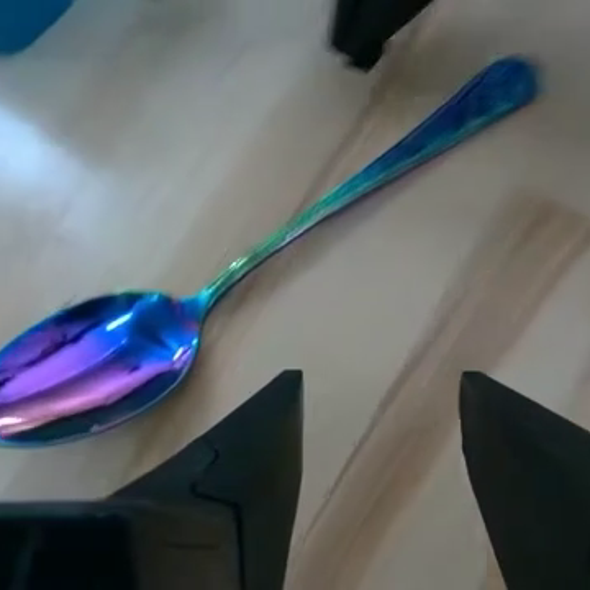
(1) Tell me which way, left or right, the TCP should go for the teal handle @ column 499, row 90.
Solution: Right!
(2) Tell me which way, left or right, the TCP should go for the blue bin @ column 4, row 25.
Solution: Left!
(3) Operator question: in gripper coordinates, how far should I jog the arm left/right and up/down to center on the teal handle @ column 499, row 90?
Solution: Move 4.6 cm right and 6.1 cm up.
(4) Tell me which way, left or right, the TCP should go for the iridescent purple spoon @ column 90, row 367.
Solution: Left!
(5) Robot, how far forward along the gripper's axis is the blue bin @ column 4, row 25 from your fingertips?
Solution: That'd be 14.2 cm.
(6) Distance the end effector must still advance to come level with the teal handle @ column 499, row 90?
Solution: That'd be 9.9 cm.
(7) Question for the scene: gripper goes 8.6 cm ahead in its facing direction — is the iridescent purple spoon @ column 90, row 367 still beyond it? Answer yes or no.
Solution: no
